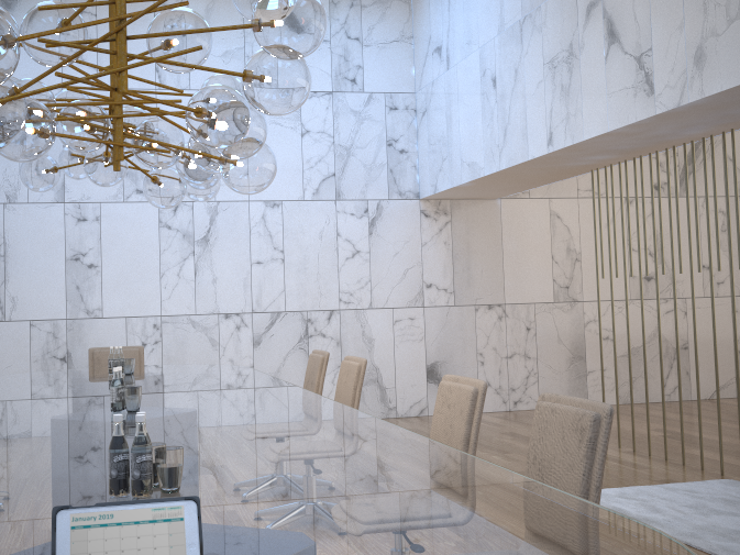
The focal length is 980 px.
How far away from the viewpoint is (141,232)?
10.5m

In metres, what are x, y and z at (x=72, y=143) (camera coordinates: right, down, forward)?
(-1.54, -0.69, 4.94)

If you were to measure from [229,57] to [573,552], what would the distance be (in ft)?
31.5

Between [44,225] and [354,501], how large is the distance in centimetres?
861

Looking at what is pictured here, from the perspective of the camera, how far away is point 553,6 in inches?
311

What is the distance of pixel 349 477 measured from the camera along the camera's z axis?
276 cm

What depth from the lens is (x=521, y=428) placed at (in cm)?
1005

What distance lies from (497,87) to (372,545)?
24.7 ft

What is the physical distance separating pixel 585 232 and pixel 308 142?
11.6 ft

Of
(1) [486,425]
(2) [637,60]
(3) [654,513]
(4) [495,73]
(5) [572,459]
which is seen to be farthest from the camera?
(1) [486,425]

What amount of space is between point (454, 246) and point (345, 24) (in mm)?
2870

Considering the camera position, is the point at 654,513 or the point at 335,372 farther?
the point at 335,372

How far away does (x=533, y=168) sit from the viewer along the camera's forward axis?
9009 millimetres

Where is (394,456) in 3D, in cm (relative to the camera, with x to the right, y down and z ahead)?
(8, 57, 311)

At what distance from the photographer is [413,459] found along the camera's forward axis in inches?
120

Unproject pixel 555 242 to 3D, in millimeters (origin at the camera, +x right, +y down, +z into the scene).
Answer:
(2216, -424, 11786)

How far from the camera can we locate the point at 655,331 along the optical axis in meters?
12.1

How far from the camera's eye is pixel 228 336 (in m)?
10.7

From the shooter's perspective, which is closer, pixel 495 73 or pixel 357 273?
pixel 495 73

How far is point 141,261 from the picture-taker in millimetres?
10497

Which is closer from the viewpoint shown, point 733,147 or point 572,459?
point 572,459

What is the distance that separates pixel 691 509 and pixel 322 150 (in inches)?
248

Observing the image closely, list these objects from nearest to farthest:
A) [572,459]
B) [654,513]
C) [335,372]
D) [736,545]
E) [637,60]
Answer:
1. [572,459]
2. [736,545]
3. [654,513]
4. [637,60]
5. [335,372]
